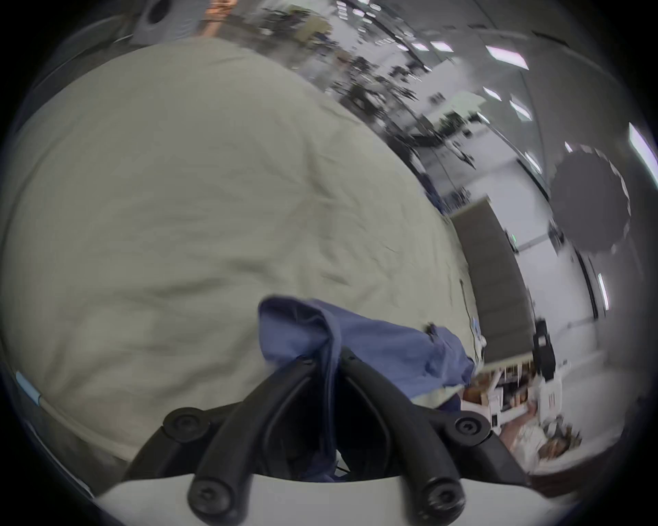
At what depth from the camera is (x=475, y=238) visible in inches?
43.74

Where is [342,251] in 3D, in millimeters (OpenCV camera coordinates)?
(22, -21, 323)

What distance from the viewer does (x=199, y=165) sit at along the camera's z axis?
0.20m

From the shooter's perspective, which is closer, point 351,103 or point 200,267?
point 200,267

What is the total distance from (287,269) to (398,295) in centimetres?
25.3

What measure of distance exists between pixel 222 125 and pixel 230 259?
0.832 ft

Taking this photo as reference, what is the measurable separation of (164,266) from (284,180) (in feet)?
0.73

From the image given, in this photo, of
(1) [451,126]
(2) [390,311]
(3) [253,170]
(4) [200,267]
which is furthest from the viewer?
(1) [451,126]

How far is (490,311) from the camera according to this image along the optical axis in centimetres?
89.4

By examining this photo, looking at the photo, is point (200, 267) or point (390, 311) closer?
point (200, 267)

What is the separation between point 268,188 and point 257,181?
0.02m

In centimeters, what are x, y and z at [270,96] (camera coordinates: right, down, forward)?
(-15.7, -45.0, 37.9)

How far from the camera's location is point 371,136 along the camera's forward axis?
79.4cm

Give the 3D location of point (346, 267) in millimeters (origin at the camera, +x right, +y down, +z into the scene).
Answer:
(28, 6, 314)

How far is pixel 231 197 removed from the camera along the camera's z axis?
0.735ft

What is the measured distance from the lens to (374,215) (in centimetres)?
45.2

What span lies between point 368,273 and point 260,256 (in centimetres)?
19.8

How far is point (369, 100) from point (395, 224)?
153.77 inches

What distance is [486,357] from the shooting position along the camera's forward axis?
81.8cm

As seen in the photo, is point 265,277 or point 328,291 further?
point 328,291

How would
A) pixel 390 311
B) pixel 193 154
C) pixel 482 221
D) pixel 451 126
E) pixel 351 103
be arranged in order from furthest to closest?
pixel 351 103 → pixel 451 126 → pixel 482 221 → pixel 390 311 → pixel 193 154

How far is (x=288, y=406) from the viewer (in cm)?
6.5

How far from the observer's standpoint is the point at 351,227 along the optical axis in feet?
1.20
